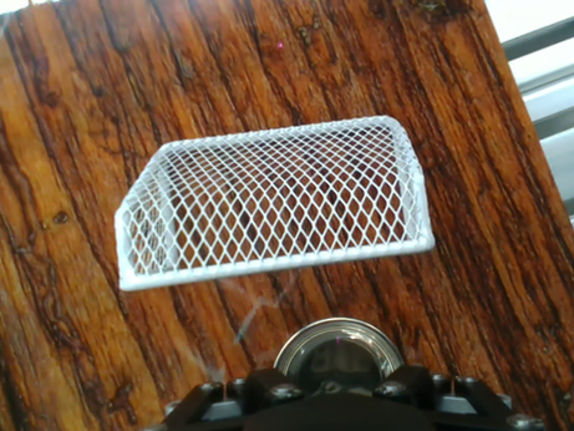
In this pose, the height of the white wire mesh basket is 6.4 cm.
